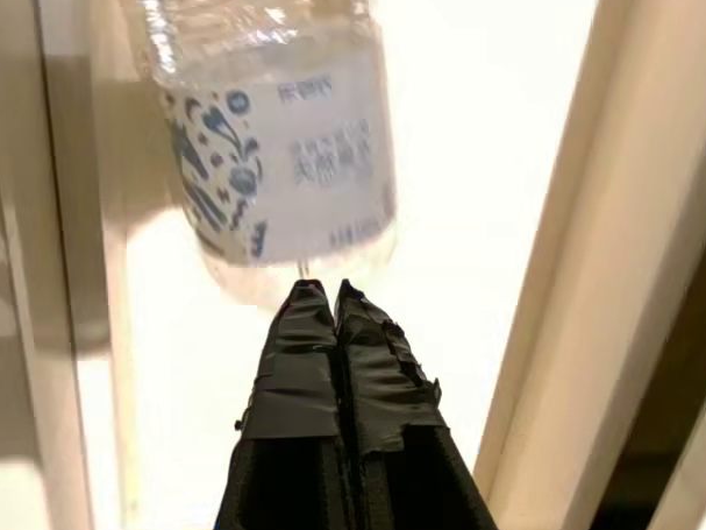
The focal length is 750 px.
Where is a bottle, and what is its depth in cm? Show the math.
Pixel: (296, 196)
Edge pixels: (167, 124), (382, 68)
Size in pixels = √((382 − 167)² + (124 − 68)²) = 222 px
True size ≈ 6.2 cm
Distance = focal length × true size / size in pixels = 750 × 6.2 / 222 = 20.9 cm
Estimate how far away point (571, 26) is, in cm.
25.0
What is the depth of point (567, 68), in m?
0.258
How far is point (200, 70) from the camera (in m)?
0.199
